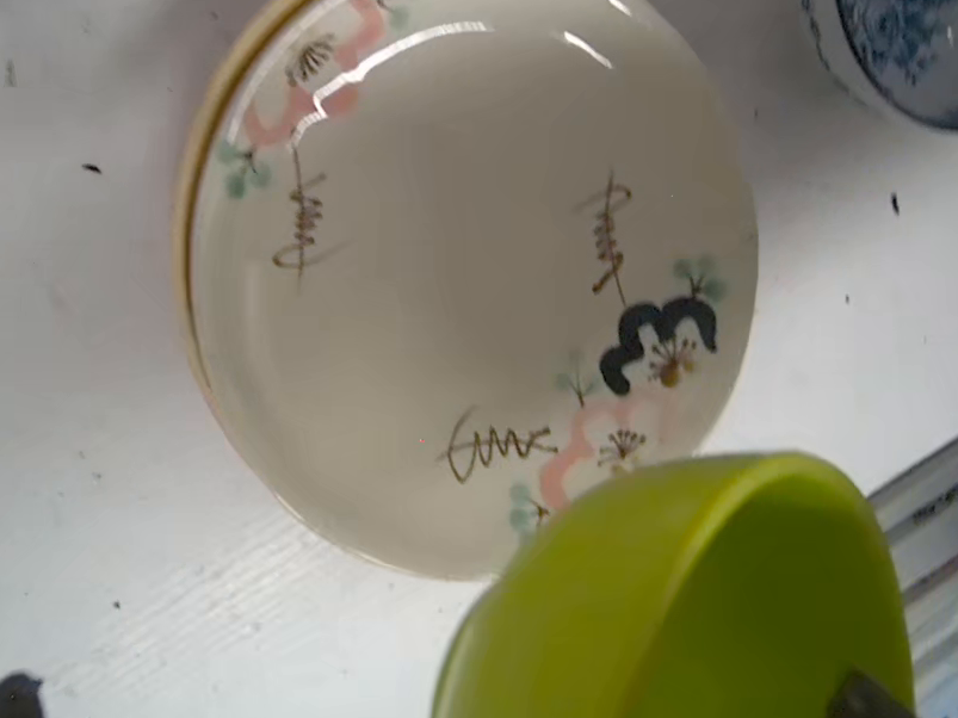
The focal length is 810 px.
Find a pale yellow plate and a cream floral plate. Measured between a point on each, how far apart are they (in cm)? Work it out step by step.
Pale yellow plate: pixel (224, 137), depth ≈ 24.5 cm
Cream floral plate: pixel (468, 246), depth ≈ 28.4 cm
Gap in the image plane ≈ 8.2 cm
Depth gap = 28.4 - 24.5 = 3.9 cm
Straight-line distance = sqrt(gap in the image plane^2 + depth gap^2) = sqrt(8.2^2 + 3.9^2) = 9.1 cm
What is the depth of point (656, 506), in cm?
12.2
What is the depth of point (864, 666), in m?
0.16
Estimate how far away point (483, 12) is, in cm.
27.2
